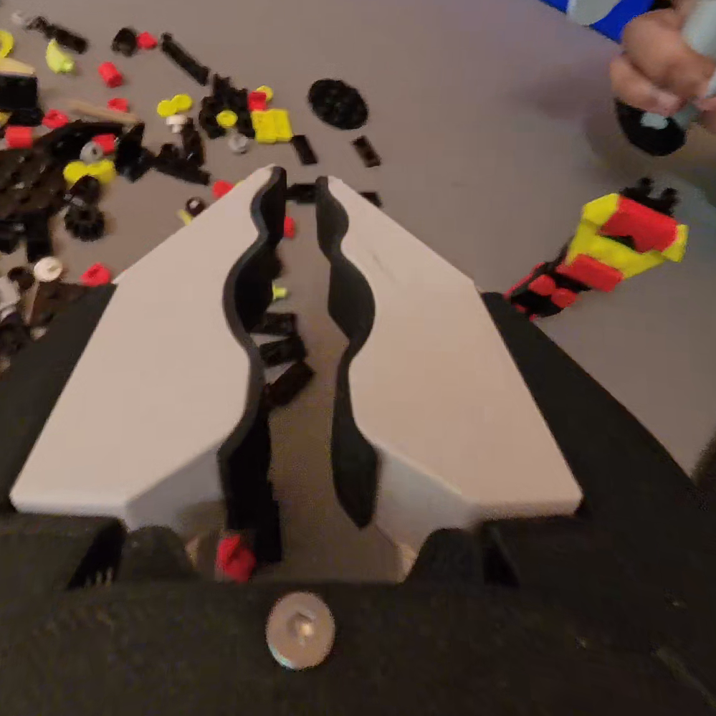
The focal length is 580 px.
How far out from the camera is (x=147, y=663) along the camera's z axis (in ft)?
0.175

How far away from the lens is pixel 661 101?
25.7 centimetres

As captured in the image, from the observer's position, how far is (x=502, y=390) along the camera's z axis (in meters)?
0.082

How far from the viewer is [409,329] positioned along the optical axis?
90 millimetres

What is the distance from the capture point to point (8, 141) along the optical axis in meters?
0.185

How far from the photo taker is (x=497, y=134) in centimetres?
31.1

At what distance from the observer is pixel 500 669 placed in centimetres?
5.6

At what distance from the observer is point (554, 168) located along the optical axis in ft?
1.047

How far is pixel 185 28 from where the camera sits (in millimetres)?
247

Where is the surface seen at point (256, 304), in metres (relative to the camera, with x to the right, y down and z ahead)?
(-0.018, -0.010, 0.098)
